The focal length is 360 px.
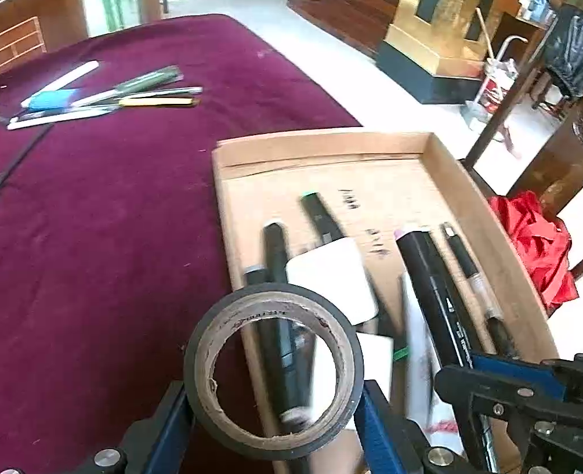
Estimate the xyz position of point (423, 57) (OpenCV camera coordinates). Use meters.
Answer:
(0.768, -1.074, 1.806)

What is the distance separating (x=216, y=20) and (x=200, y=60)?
0.595 feet

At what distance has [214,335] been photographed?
11.0 centimetres

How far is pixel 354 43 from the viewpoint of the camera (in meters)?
2.30

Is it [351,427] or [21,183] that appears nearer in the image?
[351,427]

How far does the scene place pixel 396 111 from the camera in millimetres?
1844

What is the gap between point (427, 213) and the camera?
0.30 meters

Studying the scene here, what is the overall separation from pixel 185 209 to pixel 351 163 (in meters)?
0.16

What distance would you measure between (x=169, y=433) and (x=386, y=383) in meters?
0.14

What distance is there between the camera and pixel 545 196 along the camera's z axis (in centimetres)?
62.7

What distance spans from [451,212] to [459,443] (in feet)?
0.68

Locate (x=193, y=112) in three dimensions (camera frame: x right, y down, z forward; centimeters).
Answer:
(-10.6, -14.2, 37.2)

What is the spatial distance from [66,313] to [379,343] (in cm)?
22.0

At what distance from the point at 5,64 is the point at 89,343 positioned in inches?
44.30

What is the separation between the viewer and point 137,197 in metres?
0.29

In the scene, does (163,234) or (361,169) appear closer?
(163,234)

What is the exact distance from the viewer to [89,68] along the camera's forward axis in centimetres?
42.6

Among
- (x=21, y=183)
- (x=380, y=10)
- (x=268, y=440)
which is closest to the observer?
(x=268, y=440)

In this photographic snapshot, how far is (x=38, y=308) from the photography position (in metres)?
0.22

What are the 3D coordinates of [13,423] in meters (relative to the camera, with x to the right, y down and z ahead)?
(-0.193, 0.120, 0.165)

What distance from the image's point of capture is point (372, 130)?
0.31 m

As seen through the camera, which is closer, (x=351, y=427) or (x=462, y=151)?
(x=351, y=427)

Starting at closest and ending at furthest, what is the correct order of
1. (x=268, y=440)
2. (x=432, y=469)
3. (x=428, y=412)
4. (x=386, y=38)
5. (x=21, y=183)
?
(x=432, y=469) → (x=268, y=440) → (x=428, y=412) → (x=21, y=183) → (x=386, y=38)
